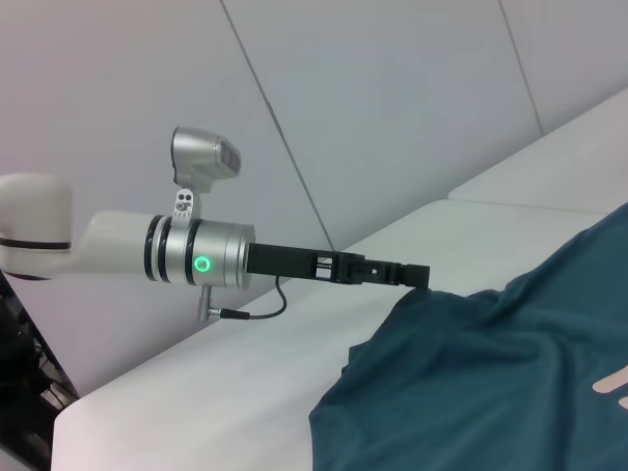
What is the distance between the camera and the spot at pixel (366, 92)? Answer: 90.6 cm
how far away is the shirt at (523, 384) from the camera in this shot Answer: 41.1 cm
What is the Euclidean distance between the spot at pixel (159, 114) and the shirt at (523, 384)? Answer: 58.3 cm
